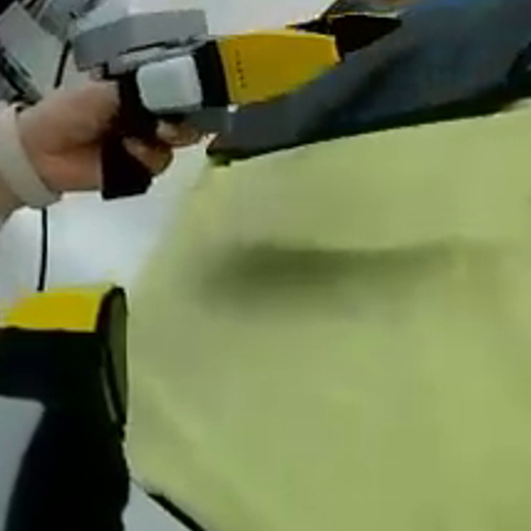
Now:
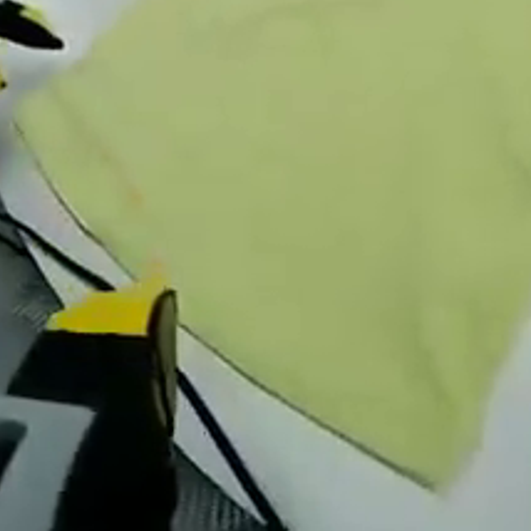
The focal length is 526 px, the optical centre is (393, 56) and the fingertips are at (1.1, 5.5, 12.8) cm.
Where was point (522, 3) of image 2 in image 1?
[492, 166]
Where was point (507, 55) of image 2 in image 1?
[487, 237]
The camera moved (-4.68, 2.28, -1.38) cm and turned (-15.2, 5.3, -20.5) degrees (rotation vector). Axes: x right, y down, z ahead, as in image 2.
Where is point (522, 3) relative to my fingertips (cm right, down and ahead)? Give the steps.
Match in image 1: (492, 166)
Lens distortion: small
With the camera's turn undone = (492, 166) rotated by (15.2, -5.3, 20.5) degrees = (422, 45)
Disparity in x = 422 - 522 = -100 px
Pixels from centre = 422 - 393 = 29 px
Depth = (focal length * move right - pixels from centre * move ahead) / disparity = (526 * (-4.68) - 29 * (-1.38)) / (-100) = (-2461.68 - (-40.02)) / (-100) = -2421.66 / (-100) = 24.2 cm
Right of the camera ≈ 6.1 cm
Down from the camera ≈ -2.5 cm
Offset = (right, down, depth) - fingertips = (6.1, -2.5, 24.2) - (1.1, 5.5, 12.8) = (5.0, -8.0, 11.4) cm
Between the fingers? no
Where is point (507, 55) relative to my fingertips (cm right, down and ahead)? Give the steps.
Match in image 1: (487, 237)
Lens distortion: noticeable, but triangulation still works here
With the camera's turn undone = (487, 237) rotated by (15.2, -5.3, 20.5) degrees = (393, 104)
Disparity in x = 393 - 507 = -114 px
Pixels from centre = 393 - 393 = 0 px
Depth = (focal length * move right - pixels from centre * move ahead) / disparity = (526 * (-4.68) - 0 * (-1.38)) / (-114) = (-2461.68 - 0) / (-114) = -2461.68 / (-114) = 21.6 cm
Right of the camera = (x - centre x) * depth / focal length = (507 - 393) * 21.6 / 526 = 4.7 cm
Down from the camera = (y - centre y) * depth / focal length = (55 - 56) * 21.6 / 526 = 0.0 cm
Offset = (right, down, depth) - fingertips = (4.7, 0.0, 21.6) - (1.1, 5.5, 12.8) = (3.6, -5.5, 8.8) cm
Between the fingers? no
